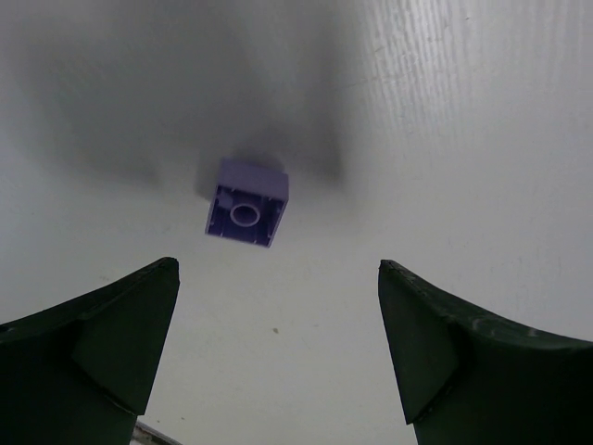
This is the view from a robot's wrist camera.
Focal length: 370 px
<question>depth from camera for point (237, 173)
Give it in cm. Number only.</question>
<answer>15.9</answer>
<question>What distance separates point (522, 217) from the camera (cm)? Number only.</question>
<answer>19.3</answer>
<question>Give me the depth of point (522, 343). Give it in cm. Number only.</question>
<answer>6.3</answer>
